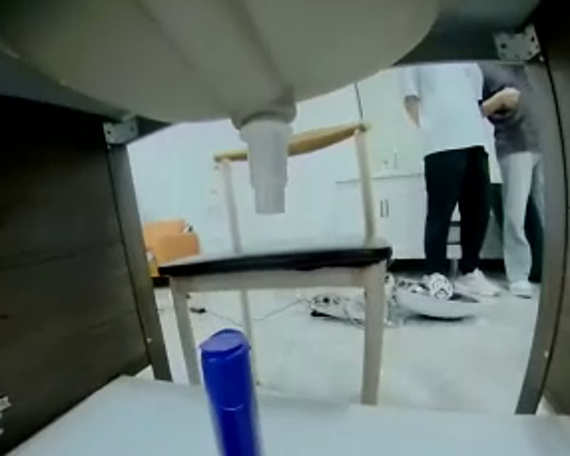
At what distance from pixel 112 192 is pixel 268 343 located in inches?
34.25

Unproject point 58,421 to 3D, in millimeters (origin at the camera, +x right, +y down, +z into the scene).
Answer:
(-329, 267, 291)

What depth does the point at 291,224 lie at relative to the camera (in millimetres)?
2988

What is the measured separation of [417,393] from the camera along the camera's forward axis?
767 mm

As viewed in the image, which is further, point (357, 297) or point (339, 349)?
point (357, 297)

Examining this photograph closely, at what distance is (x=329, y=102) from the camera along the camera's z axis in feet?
9.41

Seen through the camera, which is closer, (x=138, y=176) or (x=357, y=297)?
(x=357, y=297)

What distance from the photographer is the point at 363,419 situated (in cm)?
32.0

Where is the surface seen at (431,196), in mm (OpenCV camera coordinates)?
(782, -197, 1683)

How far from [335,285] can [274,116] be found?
0.23 m

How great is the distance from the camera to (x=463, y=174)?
5.281 ft

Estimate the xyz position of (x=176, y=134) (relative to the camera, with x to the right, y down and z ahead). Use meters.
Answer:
(-1.130, -1.079, 3.285)

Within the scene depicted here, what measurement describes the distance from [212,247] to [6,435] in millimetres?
2616

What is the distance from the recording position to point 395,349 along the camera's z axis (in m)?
1.04

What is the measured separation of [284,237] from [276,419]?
2.69 metres

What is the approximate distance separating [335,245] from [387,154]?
100.86 inches

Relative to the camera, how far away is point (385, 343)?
1.10m

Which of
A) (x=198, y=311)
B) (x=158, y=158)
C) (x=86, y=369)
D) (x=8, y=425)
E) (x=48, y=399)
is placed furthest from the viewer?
(x=158, y=158)

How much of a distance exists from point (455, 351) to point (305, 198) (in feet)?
6.89

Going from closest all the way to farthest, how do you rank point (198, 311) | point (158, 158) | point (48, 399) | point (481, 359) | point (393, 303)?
point (48, 399), point (481, 359), point (393, 303), point (198, 311), point (158, 158)

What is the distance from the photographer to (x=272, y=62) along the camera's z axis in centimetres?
26.6

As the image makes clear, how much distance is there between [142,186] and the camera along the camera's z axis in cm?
344.0

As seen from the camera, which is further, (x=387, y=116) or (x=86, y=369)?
(x=387, y=116)
